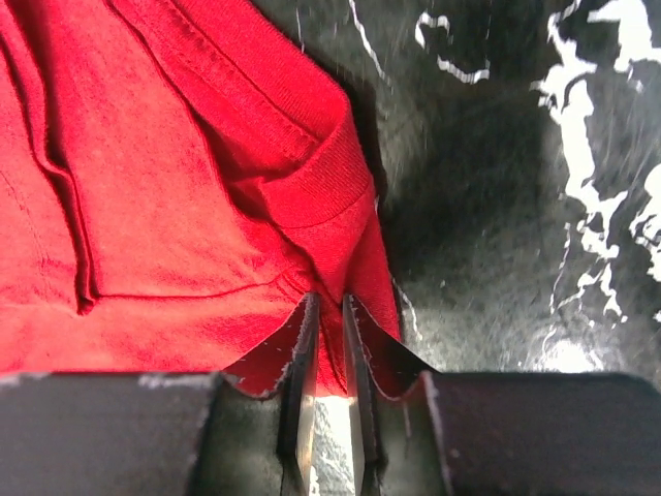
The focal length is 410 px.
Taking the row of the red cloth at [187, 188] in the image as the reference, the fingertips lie below it.
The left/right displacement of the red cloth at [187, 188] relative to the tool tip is 52 mm left.
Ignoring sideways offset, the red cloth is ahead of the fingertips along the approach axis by 31 mm.
